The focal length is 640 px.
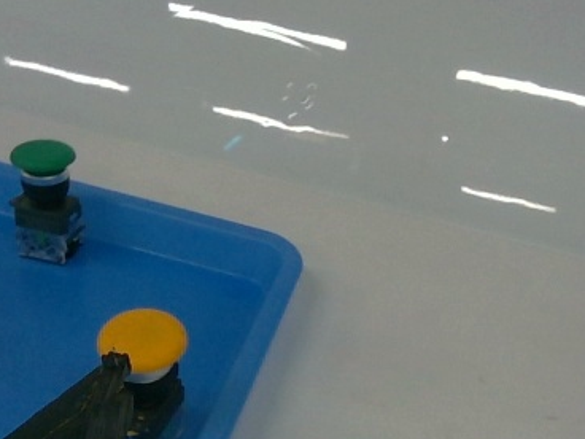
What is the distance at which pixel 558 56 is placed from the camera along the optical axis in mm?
549

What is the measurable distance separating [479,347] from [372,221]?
0.16 m

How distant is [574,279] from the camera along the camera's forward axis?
0.52 metres

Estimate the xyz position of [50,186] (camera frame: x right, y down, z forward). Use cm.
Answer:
(-14.9, -2.0, 40.5)

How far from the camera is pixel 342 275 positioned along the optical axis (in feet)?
1.54

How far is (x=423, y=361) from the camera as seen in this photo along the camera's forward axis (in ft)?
1.33

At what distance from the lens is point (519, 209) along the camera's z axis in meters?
0.57

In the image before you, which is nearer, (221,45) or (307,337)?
(307,337)

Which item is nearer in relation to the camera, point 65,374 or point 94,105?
point 65,374

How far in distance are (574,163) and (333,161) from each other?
0.22 m

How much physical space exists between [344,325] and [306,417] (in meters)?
0.08

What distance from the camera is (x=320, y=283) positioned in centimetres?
45.8

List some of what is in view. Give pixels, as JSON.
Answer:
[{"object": "yellow button", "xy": [142, 379]}]

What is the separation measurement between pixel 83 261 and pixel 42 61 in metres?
0.28

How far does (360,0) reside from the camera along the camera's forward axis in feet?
1.87

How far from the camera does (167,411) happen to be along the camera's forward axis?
11.83 inches

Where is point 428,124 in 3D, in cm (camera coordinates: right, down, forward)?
(12.3, -8.5, 57.2)

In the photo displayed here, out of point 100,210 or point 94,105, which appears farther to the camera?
point 94,105
